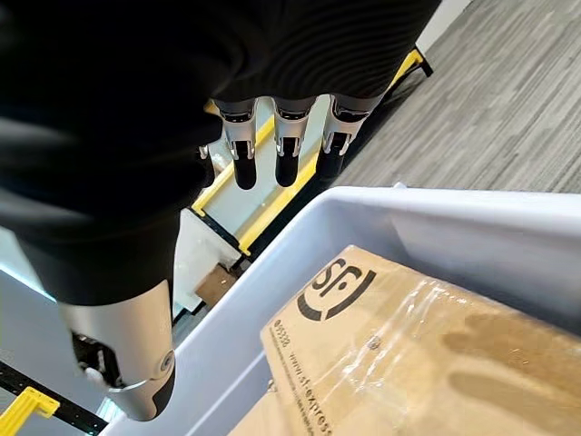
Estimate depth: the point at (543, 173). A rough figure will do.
Maybe 60cm.
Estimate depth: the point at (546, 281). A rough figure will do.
Maybe 10cm.
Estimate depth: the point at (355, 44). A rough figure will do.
Maybe 7cm.
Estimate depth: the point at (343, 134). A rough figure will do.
Maybe 14cm.
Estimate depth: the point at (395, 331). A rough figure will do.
Maybe 14cm.
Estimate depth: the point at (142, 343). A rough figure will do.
Maybe 7cm.
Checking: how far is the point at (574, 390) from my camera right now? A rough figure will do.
Its depth is about 8cm.
